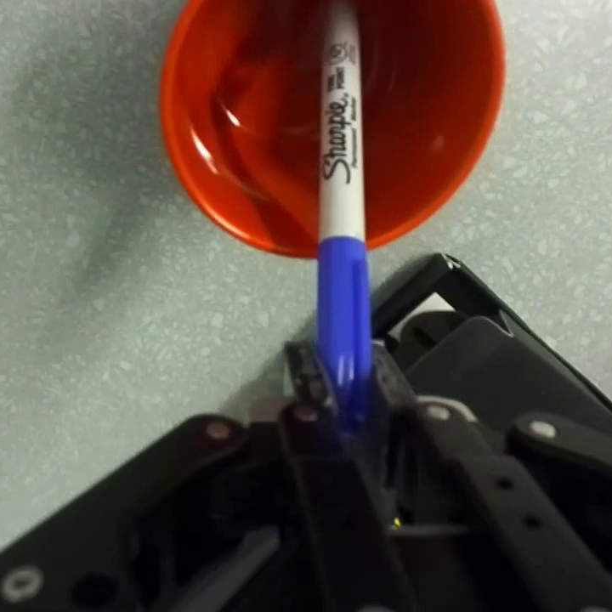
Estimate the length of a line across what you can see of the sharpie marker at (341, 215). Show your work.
Actual size ≈ 1.2 cm
Opposite edges: (320, 215), (364, 215)
Apparent size = 364 − 320 = 44 px
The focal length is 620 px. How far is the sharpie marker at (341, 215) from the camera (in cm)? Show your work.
Distance = focal length × actual size / apparent size = 620 × 1.2 / 44 = 16.9 cm
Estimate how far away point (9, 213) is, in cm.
26.6
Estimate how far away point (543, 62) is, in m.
0.24
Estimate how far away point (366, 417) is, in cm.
15.4
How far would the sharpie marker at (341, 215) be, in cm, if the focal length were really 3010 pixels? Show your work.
Distance = focal length × actual size / apparent size = 3010 × 1.2 / 44 = 82.1 cm
